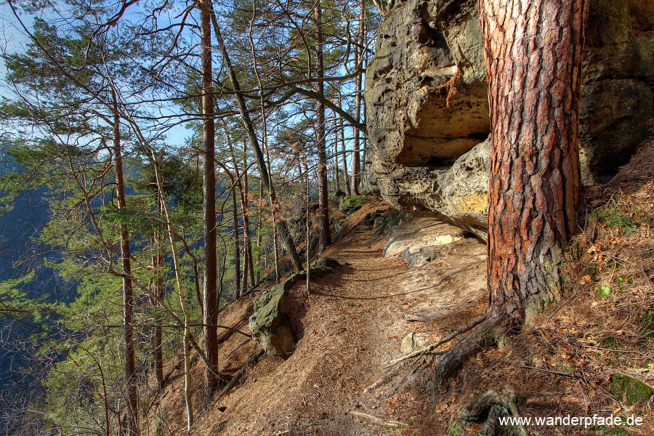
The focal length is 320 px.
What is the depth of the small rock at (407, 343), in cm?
418.4
